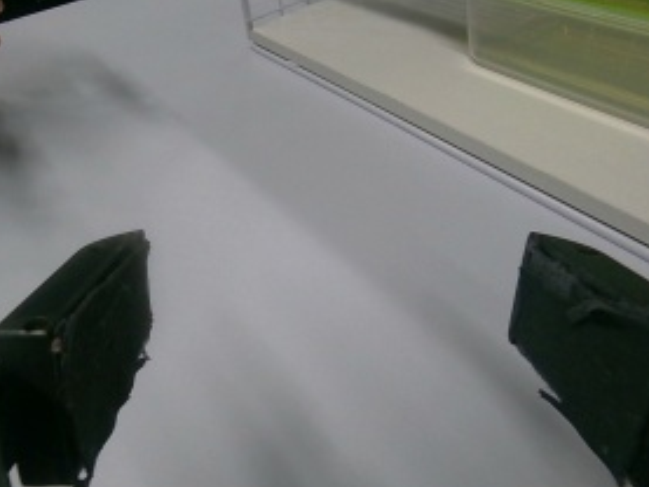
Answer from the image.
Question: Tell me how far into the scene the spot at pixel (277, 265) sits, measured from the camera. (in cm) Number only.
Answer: 21.1

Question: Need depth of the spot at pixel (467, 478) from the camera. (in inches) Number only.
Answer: 5.8

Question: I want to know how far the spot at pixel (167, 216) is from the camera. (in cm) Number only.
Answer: 23.9

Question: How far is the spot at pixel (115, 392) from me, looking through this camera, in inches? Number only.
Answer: 3.0

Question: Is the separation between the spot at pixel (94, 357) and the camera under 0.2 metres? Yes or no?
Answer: Yes

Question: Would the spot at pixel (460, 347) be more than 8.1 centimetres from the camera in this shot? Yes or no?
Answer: Yes

